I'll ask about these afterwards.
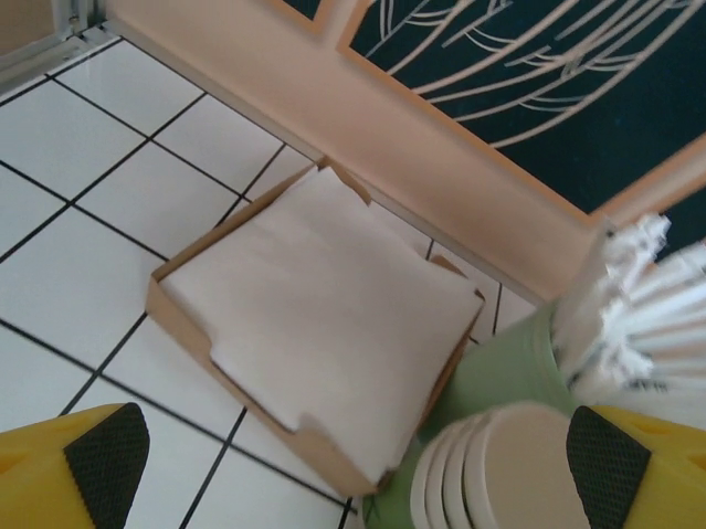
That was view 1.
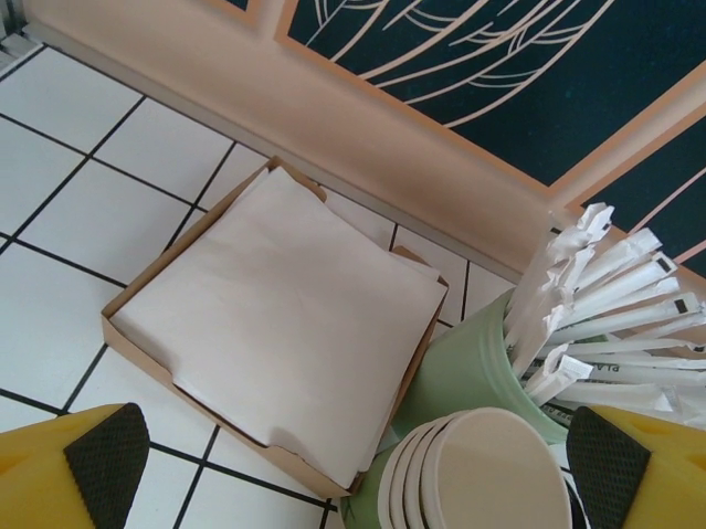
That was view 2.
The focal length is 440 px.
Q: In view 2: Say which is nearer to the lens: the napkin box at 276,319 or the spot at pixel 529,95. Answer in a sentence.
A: Checking the napkin box at 276,319 against the spot at pixel 529,95, the one with less depth is the napkin box at 276,319.
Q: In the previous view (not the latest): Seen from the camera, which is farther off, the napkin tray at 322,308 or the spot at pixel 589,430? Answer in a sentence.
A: Between the napkin tray at 322,308 and the spot at pixel 589,430, the more distant from the lens is the napkin tray at 322,308.
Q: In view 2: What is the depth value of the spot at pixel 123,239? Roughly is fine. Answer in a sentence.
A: Judging by eye, the spot at pixel 123,239 is 36 cm from the camera.
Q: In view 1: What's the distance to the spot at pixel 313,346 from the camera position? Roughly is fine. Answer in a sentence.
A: The spot at pixel 313,346 appears at a camera distance of 33 cm.
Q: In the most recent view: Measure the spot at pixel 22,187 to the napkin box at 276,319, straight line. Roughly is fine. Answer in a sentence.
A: The distance from the spot at pixel 22,187 to the napkin box at 276,319 is 23 cm.
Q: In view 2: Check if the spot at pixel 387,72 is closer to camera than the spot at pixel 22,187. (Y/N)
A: N
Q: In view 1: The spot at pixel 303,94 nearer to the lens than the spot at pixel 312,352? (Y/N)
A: N
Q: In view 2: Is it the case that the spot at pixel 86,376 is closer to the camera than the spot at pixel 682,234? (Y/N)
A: Y
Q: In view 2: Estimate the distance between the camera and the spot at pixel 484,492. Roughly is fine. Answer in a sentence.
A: Along the camera's viewing axis, the spot at pixel 484,492 is 25 cm out.
